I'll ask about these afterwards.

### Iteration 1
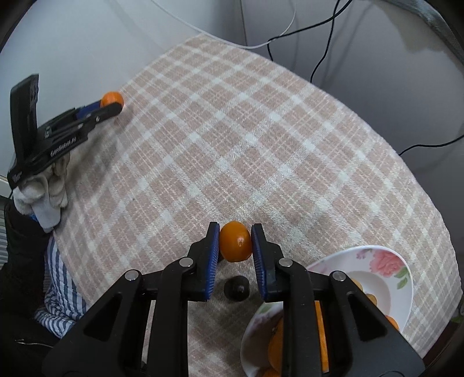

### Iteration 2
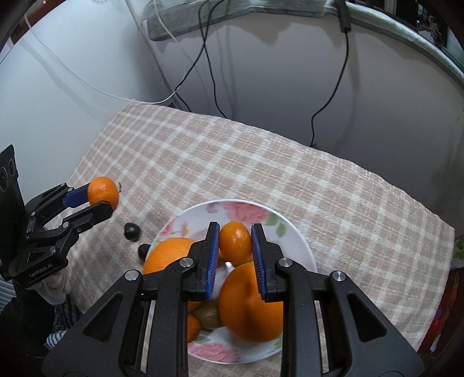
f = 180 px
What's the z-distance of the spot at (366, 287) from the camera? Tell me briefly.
Its depth is about 13.8 centimetres.

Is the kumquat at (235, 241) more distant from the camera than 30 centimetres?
no

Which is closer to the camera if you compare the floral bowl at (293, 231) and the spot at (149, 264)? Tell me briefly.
The closer one is the spot at (149, 264).

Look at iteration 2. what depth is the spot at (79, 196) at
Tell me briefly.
I'd estimate 13.8 centimetres.

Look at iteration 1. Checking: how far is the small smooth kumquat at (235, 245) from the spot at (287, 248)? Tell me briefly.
~6.1 centimetres

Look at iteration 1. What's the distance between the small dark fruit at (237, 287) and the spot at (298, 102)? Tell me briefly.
Roughly 20.4 centimetres in a straight line.

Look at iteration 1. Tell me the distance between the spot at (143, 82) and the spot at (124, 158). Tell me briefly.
It's about 14.5 centimetres.

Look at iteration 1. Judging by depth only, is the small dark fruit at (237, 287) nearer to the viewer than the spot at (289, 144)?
yes

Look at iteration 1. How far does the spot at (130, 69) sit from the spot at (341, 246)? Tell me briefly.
Around 41.7 centimetres.

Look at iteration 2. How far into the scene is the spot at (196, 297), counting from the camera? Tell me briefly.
About 6.6 centimetres.

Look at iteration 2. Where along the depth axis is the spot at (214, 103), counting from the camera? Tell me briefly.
Looks like 48.8 centimetres.

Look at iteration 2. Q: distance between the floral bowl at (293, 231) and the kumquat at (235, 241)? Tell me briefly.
Looks like 7.3 centimetres.

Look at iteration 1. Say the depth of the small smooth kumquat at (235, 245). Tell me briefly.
I'd estimate 11.5 centimetres.

